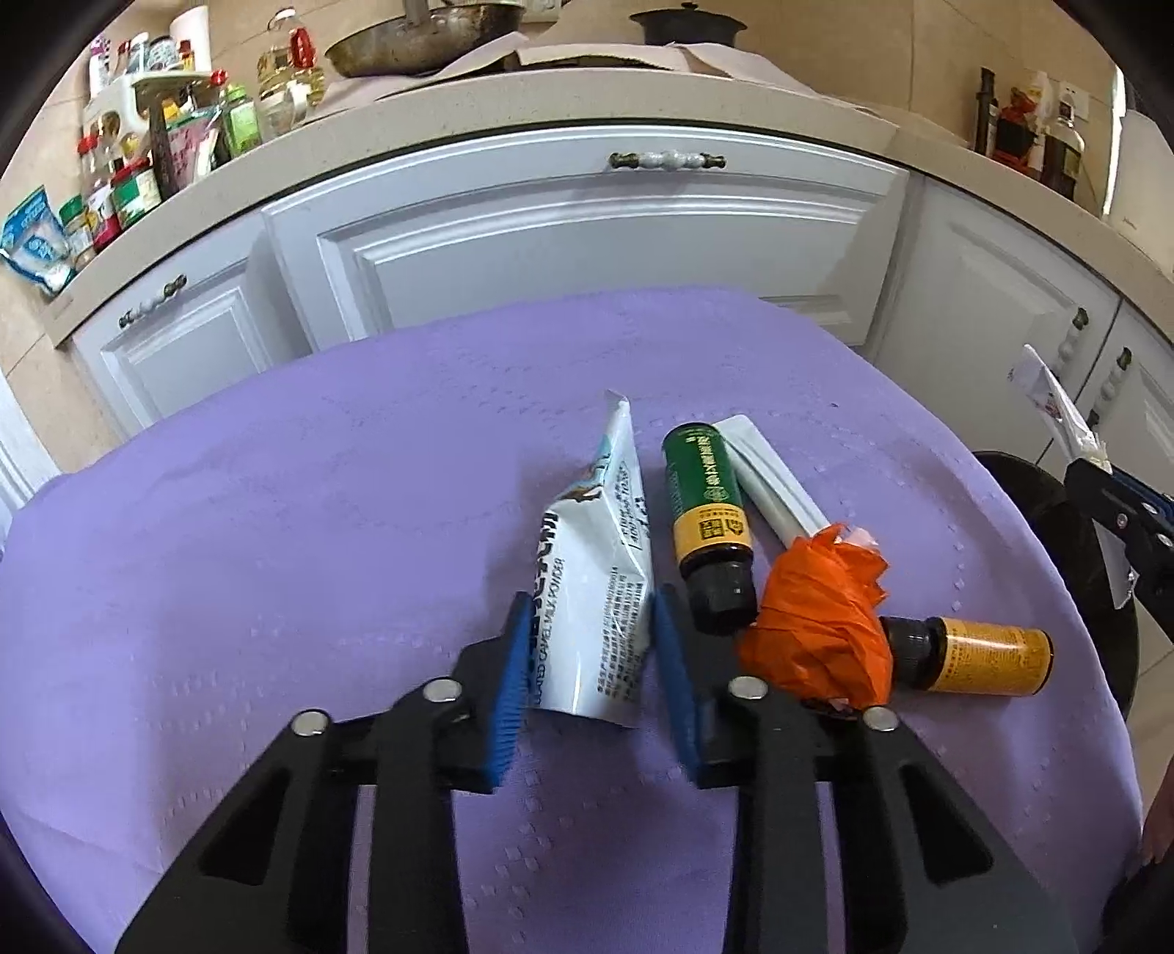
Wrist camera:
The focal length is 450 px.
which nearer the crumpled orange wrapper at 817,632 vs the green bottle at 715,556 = the crumpled orange wrapper
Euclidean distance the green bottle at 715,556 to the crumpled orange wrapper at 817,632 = 0.041 meters
